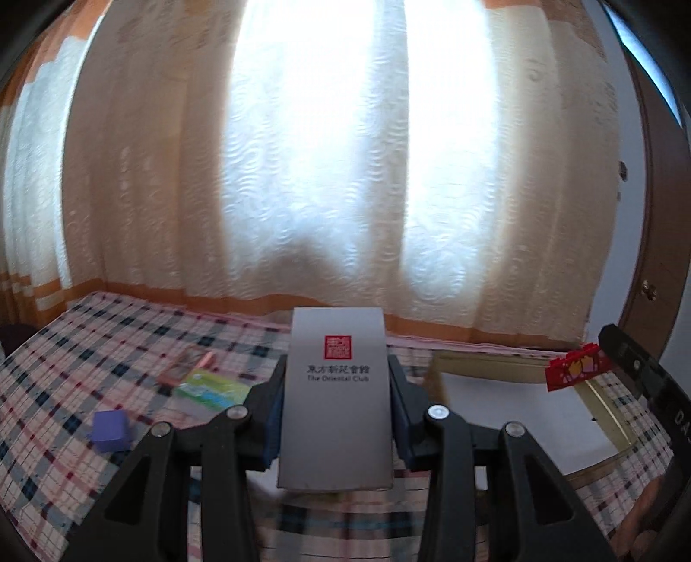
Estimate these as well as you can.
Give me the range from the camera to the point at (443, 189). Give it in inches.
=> It's about 12.7 inches away.
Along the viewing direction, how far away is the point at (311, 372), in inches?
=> About 3.9 inches.
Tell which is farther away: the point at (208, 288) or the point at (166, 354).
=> Probably the point at (208, 288).
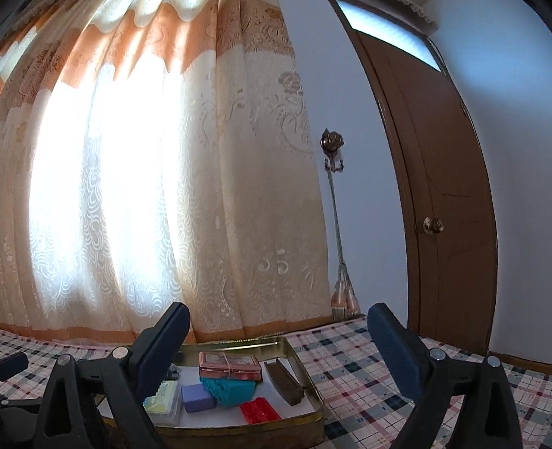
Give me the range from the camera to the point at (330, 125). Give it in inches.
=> It's about 24.5 inches away.
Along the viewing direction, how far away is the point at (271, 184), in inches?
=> About 18.5 inches.
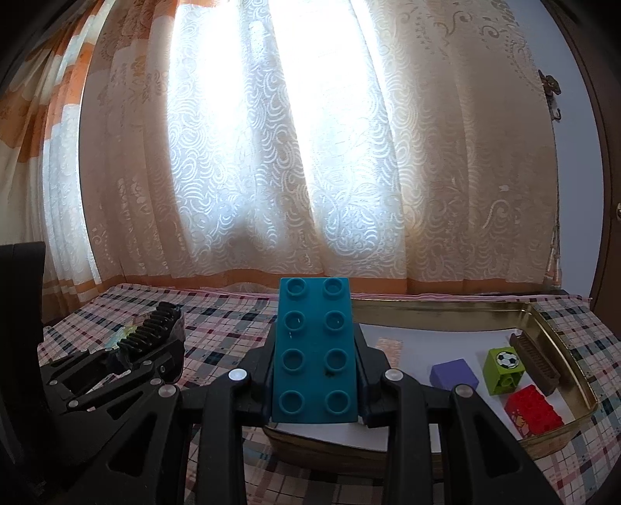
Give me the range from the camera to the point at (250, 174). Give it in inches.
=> It's about 15.2 inches away.
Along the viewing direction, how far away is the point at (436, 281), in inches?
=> About 14.7 inches.
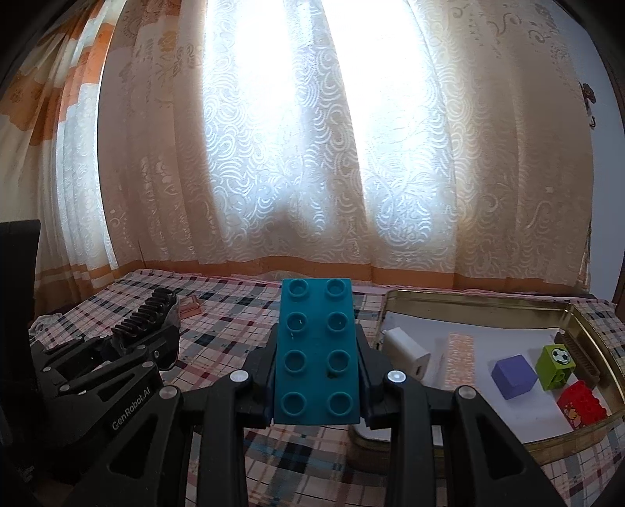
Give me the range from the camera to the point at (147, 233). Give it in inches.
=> It's about 19.7 inches away.
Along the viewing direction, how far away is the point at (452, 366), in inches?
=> About 6.1 inches.
